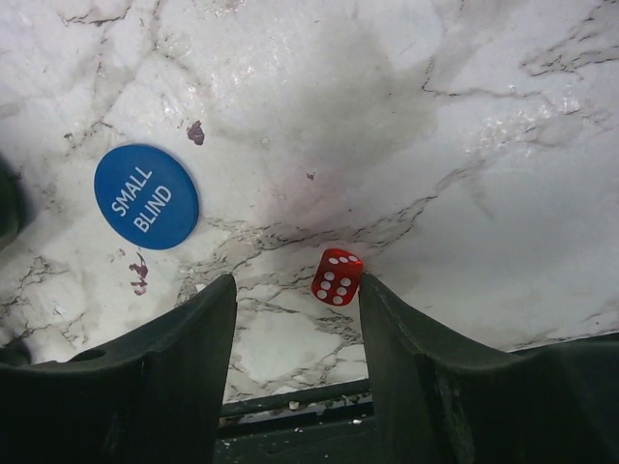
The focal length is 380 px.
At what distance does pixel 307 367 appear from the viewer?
0.195m

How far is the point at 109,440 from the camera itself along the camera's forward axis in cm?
6.0

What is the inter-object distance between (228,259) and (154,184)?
46mm

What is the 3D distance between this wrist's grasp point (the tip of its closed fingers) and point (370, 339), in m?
0.041

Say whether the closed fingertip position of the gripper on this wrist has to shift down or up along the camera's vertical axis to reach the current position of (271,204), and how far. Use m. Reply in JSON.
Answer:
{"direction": "up", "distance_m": 0.032}

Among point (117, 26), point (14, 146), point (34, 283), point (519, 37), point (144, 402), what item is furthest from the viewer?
point (34, 283)

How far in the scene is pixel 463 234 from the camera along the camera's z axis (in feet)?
0.492

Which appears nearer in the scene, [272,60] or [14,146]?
[272,60]

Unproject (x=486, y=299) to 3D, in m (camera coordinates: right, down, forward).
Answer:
(0.074, 0.027, 0.160)

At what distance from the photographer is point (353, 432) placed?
0.686ft

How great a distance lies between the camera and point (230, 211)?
0.543 feet

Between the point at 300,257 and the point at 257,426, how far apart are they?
0.399 feet

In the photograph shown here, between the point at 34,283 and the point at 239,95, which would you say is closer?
the point at 239,95

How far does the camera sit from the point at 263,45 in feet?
0.442

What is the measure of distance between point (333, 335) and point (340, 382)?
3.0 cm

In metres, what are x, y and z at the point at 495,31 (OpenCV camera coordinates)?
(0.059, -0.065, 0.120)

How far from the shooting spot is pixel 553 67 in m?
0.121

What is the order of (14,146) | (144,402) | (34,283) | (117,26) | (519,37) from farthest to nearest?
(34,283)
(14,146)
(117,26)
(519,37)
(144,402)

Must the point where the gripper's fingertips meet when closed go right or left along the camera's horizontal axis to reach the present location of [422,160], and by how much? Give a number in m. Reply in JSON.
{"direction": "right", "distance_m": 0.047}

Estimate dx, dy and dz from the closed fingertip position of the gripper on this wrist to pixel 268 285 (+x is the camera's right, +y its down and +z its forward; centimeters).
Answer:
(-1.5, 0.4, 2.9)

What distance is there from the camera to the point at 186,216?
6.59 inches

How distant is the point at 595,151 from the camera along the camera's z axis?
0.129m

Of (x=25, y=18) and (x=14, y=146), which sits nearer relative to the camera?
(x=25, y=18)

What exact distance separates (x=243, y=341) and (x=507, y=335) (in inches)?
4.95

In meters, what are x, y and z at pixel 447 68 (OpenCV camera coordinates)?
(0.045, -0.056, 0.127)

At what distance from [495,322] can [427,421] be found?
0.391 ft

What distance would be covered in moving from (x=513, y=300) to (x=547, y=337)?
0.025 m
